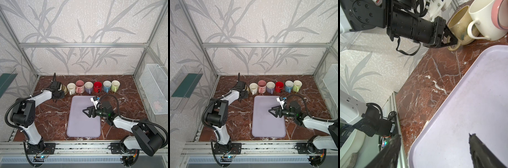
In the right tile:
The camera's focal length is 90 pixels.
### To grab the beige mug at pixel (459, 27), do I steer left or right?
right

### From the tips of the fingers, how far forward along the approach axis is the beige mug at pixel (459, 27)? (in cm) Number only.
27

